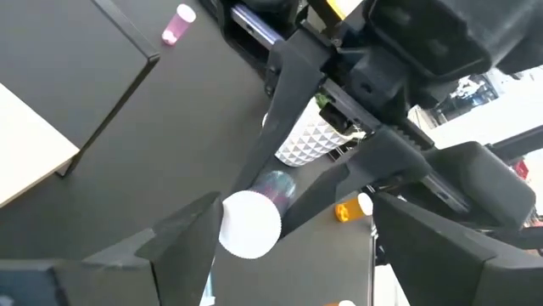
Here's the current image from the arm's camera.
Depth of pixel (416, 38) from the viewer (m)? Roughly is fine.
0.11 meters
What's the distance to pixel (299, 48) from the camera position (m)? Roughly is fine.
0.12 meters
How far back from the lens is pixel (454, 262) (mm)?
65 millimeters
